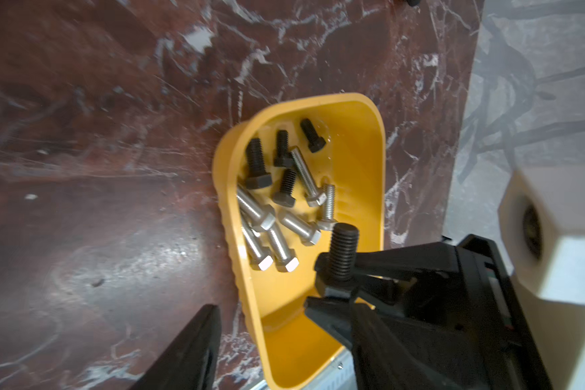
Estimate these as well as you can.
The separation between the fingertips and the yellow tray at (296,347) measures 19 cm.
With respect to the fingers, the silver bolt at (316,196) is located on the right.
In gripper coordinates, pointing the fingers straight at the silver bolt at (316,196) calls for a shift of 3 cm right and 3 cm down.
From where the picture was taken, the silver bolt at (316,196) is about 25 cm away.
